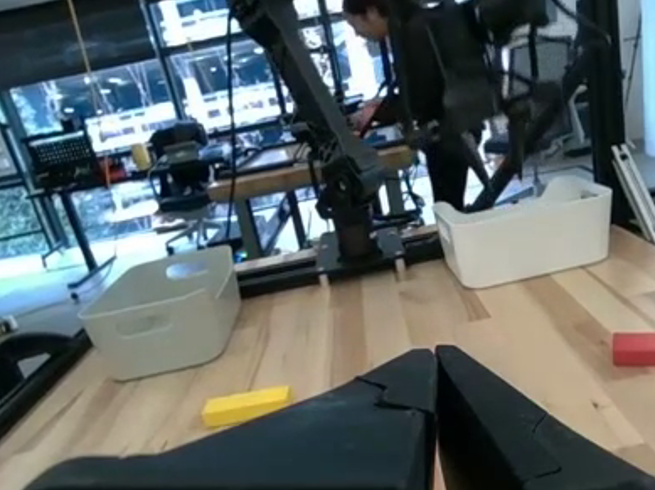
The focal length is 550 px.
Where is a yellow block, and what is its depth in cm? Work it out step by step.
Pixel: (233, 408)
Opposite edges: (203, 415), (288, 399)
Apparent size = sqrt((288 - 203)**2 + (415 - 399)**2) = 86 px
Physical size ~ 7.4 cm
Distance = focal length * physical size / apparent size = 550 * 7.4 / 86 = 47.3 cm
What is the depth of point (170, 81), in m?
3.804
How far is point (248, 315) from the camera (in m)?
0.697
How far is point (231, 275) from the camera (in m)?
0.674
